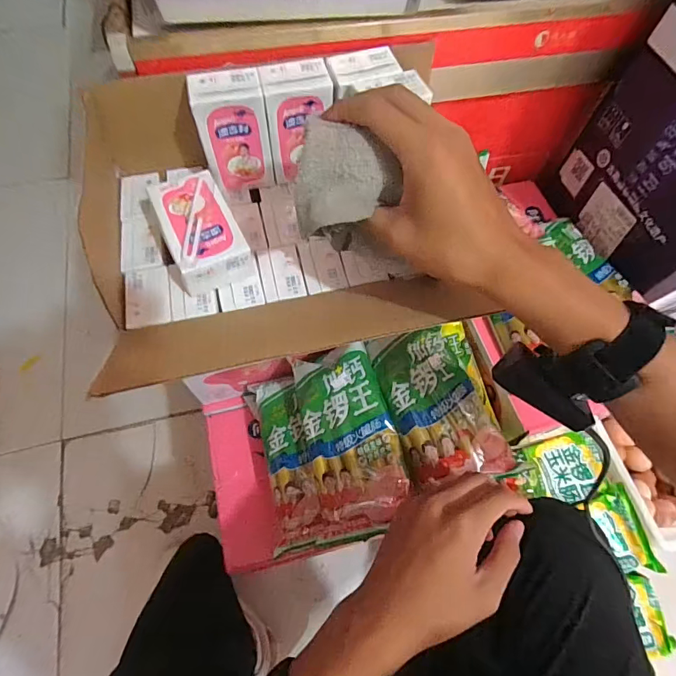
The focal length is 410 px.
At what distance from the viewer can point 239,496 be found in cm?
53.1

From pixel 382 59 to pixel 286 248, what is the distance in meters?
0.199

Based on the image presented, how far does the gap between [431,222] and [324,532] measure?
339mm

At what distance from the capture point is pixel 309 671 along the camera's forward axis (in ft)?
0.925

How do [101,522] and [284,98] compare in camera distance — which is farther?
[101,522]

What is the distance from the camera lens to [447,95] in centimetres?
45.4

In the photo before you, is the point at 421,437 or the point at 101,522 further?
the point at 101,522

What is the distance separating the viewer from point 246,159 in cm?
42.1

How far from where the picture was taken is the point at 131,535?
82.0 centimetres

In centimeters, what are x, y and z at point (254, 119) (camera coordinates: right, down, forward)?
(-7.8, -20.4, 38.3)

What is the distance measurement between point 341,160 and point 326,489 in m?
0.322

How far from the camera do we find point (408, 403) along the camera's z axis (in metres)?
0.436

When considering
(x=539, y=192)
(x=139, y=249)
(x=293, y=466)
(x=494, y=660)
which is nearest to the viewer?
(x=139, y=249)

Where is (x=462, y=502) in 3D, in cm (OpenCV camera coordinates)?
(9.0, 11.9, 29.7)

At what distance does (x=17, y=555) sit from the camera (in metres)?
0.790

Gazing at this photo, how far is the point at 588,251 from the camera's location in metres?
0.512

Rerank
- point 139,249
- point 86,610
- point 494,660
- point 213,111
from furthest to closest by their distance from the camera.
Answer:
point 86,610
point 494,660
point 139,249
point 213,111

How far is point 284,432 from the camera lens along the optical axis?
0.494 m

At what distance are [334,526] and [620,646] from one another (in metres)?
0.342

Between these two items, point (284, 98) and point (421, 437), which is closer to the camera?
point (284, 98)

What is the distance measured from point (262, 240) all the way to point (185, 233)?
0.272 ft

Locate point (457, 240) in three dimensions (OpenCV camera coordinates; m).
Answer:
(0.074, -0.060, 0.252)

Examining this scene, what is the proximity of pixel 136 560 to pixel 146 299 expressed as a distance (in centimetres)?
65.7
